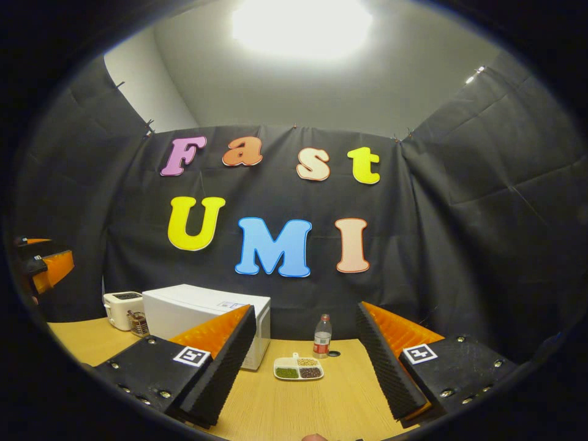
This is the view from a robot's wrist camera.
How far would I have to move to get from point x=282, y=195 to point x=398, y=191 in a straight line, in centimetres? 63.5cm
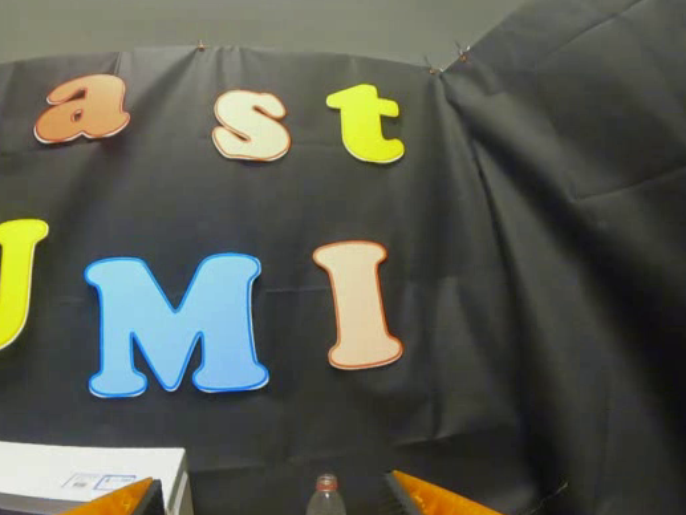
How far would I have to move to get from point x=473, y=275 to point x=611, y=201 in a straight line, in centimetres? 38.1cm
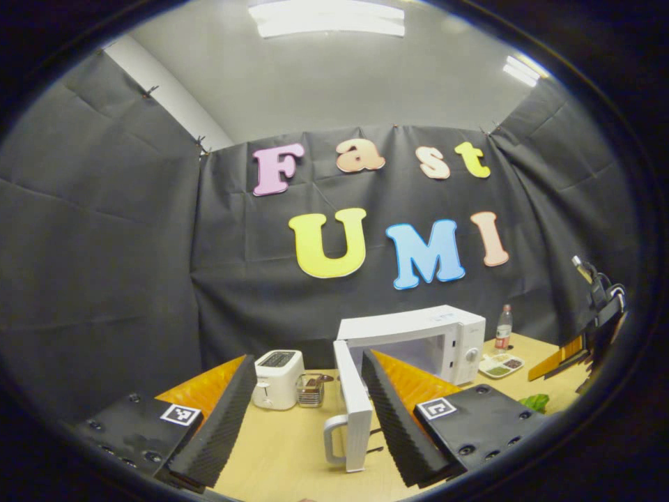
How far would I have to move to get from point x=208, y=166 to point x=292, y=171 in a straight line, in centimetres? 54.1cm
